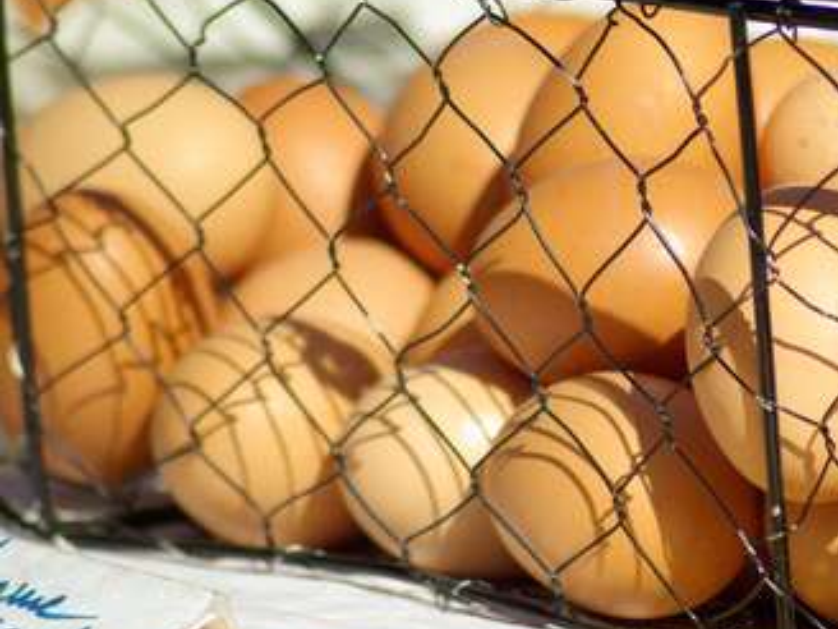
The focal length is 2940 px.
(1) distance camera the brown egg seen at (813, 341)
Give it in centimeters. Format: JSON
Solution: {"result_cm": 53.2}
